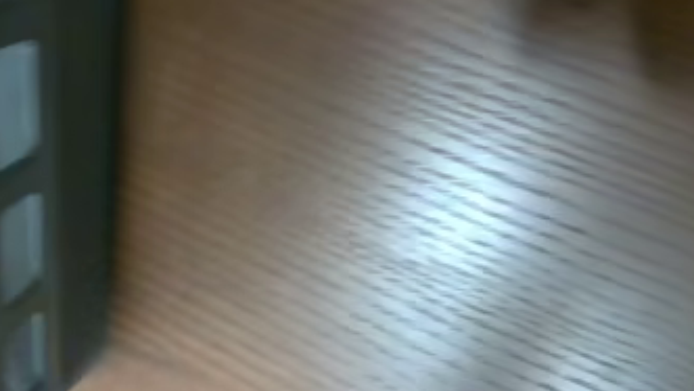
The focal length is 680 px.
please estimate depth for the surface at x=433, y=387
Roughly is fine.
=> About 20 cm from the camera.
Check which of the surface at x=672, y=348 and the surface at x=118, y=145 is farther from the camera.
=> The surface at x=118, y=145 is further away.
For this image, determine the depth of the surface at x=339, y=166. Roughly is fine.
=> Looks like 18 cm.
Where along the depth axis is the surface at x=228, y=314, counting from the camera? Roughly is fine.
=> The depth is 21 cm.
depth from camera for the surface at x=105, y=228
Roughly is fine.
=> 21 cm or so.
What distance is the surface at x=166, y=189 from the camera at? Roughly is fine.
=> Depth: 20 cm.
